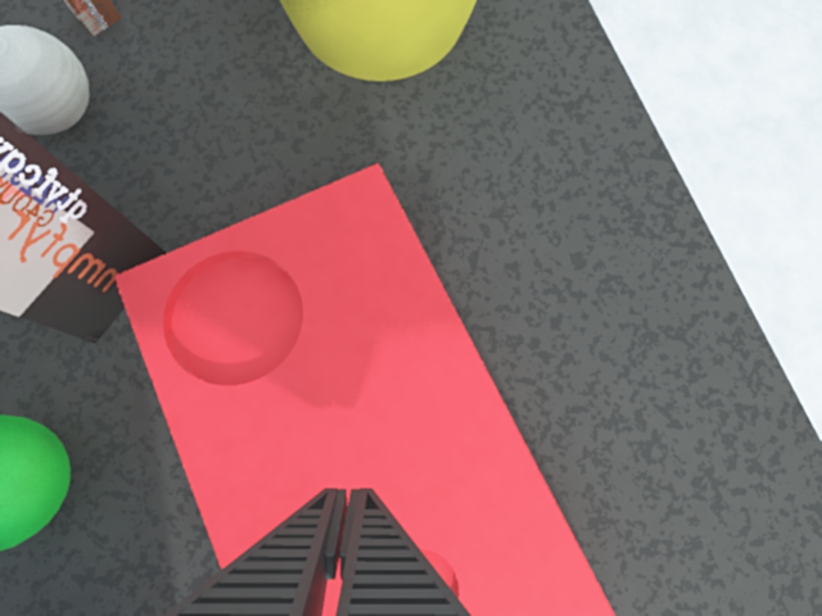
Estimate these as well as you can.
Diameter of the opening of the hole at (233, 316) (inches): 1.9
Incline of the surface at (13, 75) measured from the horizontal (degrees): 35
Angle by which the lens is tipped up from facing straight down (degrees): 15
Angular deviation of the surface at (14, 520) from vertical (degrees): 27
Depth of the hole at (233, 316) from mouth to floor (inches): 0.3
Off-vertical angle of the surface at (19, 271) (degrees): 0
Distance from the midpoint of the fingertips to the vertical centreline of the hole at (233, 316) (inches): 2.8
